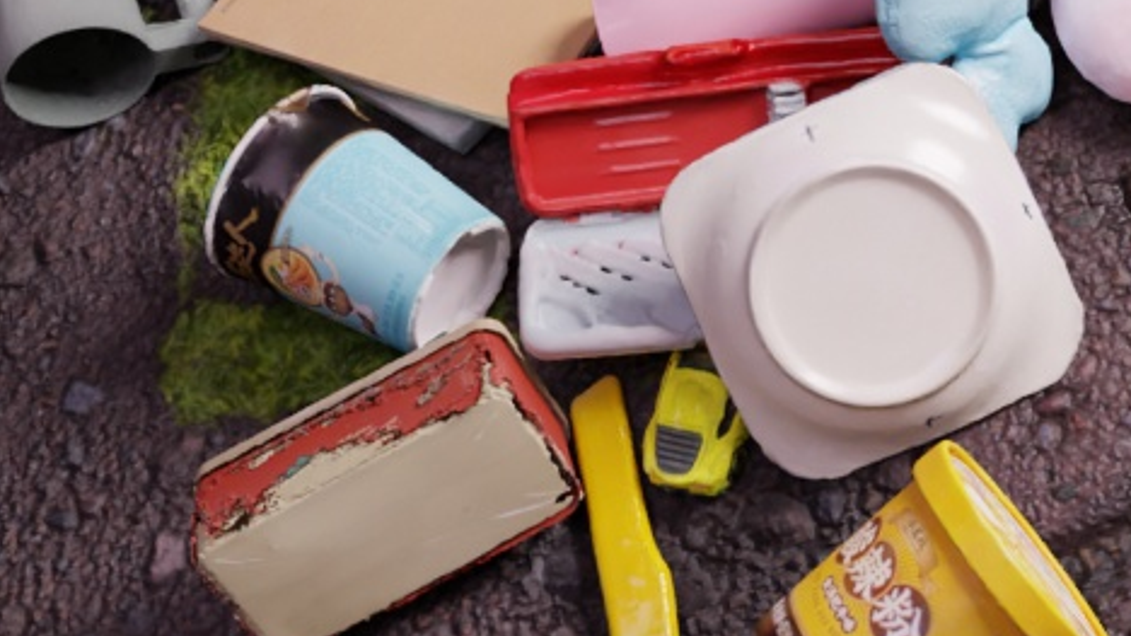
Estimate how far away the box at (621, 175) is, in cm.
105.7
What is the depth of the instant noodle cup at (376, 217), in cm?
109.4
